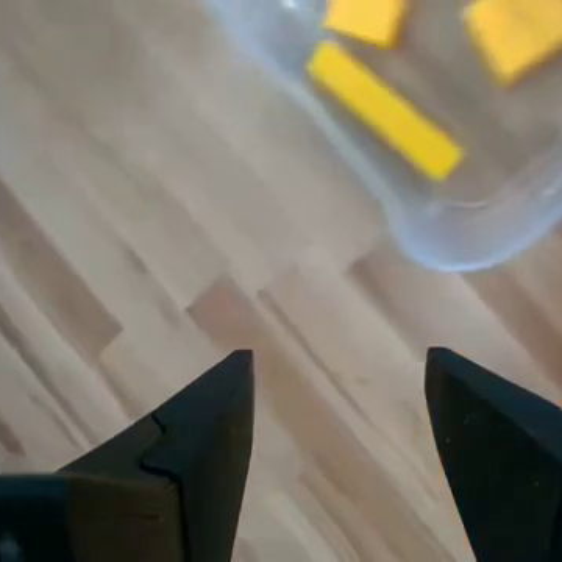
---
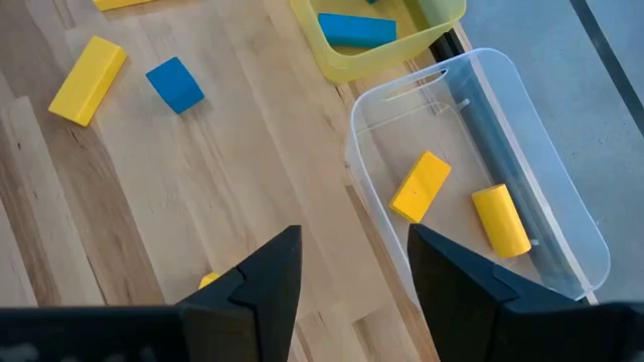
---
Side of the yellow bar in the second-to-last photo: right.
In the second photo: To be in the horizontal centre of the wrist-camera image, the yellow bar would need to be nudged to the right.
